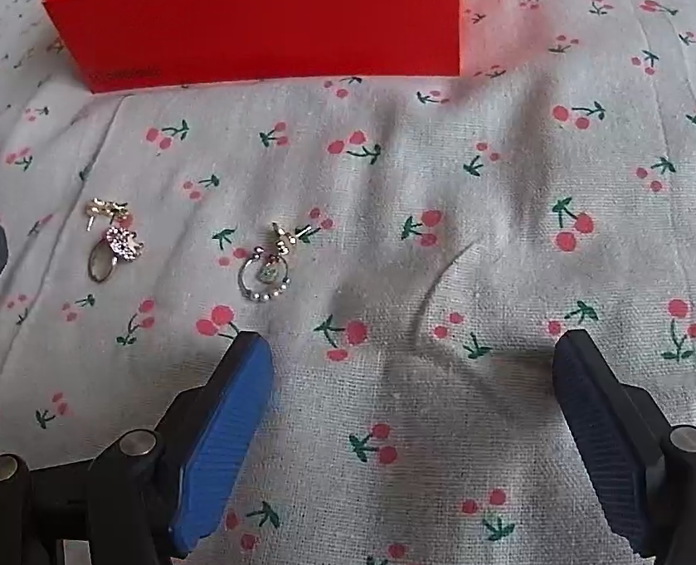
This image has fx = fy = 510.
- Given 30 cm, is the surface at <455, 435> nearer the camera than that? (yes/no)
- yes
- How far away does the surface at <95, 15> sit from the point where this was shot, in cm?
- 17.4 cm
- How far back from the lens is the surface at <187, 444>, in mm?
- 82 mm
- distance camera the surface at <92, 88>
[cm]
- 21.4 cm
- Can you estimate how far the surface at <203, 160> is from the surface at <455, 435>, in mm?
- 132 mm
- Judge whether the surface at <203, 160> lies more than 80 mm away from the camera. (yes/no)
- yes
